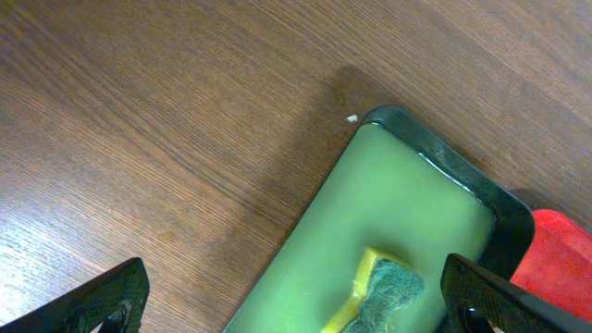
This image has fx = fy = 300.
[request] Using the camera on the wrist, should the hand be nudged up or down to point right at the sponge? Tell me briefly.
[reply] Down, toward the sponge.
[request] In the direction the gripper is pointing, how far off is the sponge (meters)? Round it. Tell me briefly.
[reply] 0.11 metres or so.
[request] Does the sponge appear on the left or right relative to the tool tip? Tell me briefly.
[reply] It's right for the sponge.
